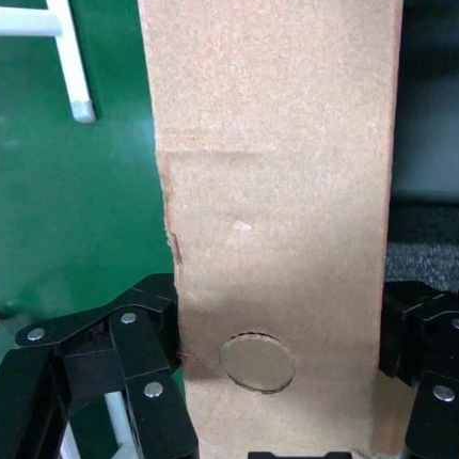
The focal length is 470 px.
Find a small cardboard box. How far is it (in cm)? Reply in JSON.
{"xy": [275, 175], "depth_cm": 11.3}
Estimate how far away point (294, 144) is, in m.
0.110
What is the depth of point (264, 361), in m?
0.132
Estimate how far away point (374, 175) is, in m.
0.109
